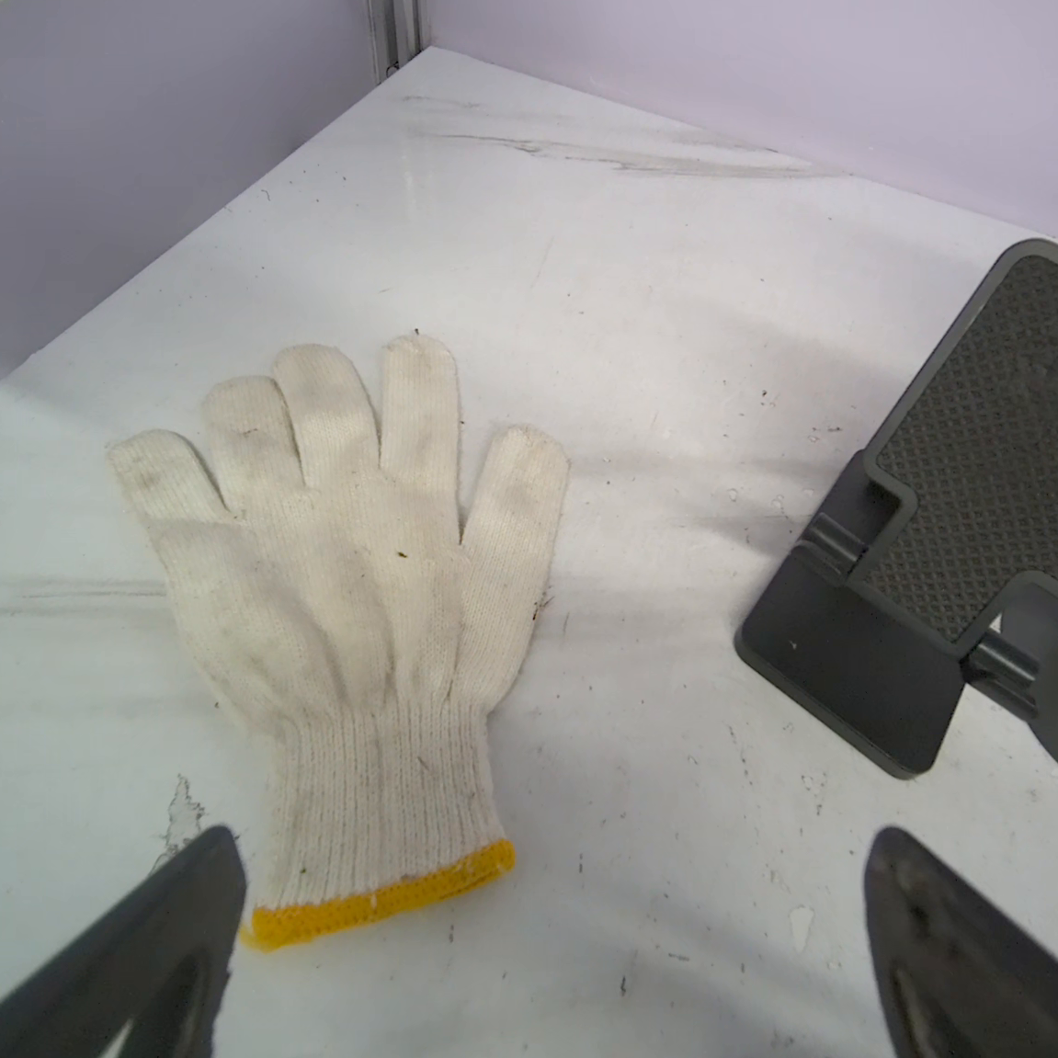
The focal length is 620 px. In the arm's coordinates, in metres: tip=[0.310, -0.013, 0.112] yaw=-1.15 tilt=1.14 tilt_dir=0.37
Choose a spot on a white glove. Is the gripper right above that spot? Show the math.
White glove: pixel (353, 582)
Going straight down, the gripper lands at: (529, 935)
Gap right in the picture ≈ -0.063 m
Gap up in the picture ≈ 0.094 m
Picture right, in the arm's axes = (cos(yaw), sin(yaw)) = (cos(-1.15), sin(-1.15)) = (0.408, -0.913)
Picture up, in the arm's axes = (-sin(yaw), cos(yaw)) = (0.913, 0.408)
Move = gap right × picture right + gap up × picture up = -0.063 × (0.408, -0.913) + 0.094 × (0.913, 0.408) = (0.060, 0.096) m
Target = tip + move = (0.310, -0.013) + (0.060, 0.096) = (0.370, 0.083) m
Length of the move = √(0.060² + 0.096²) = 0.113 m
Lined up (within 0.02 m)? 0.113 ≥ 0.02, so no
